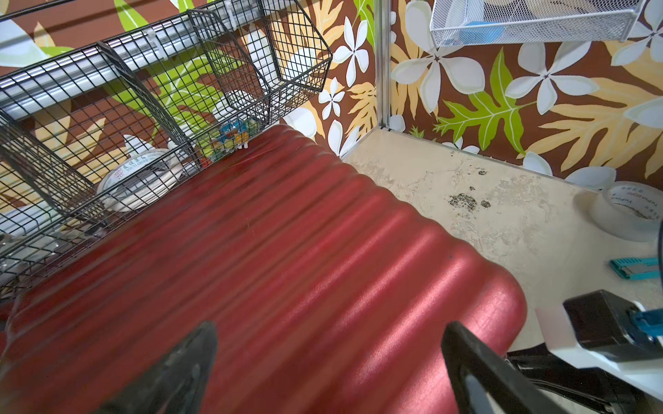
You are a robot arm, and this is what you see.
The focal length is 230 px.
From where the picture was taken, point (399, 278) is about 19cm away.
The camera is separated from point (203, 46) by 34cm.
In this image, the depth of point (286, 252) is roughly 22cm.
The depth gap between point (194, 386) and the farther point (219, 34) is 27cm.
The depth of point (539, 183) exceeds that of point (225, 151) by 19cm.
A straight line from point (203, 46) to point (286, 252) would be 33cm long.
